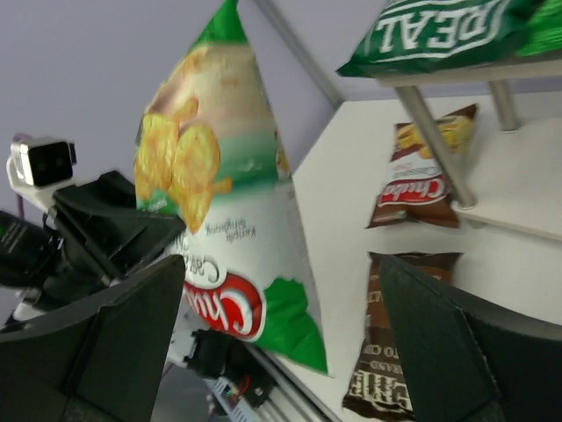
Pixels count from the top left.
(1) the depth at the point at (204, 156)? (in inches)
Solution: 9.3
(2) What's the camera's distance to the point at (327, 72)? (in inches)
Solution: 40.3
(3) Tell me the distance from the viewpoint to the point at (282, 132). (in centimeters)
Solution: 102.6
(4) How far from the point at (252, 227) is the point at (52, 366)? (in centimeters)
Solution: 17.9
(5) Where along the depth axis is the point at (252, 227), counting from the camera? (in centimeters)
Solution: 24.1
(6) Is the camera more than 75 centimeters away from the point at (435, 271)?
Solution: No.
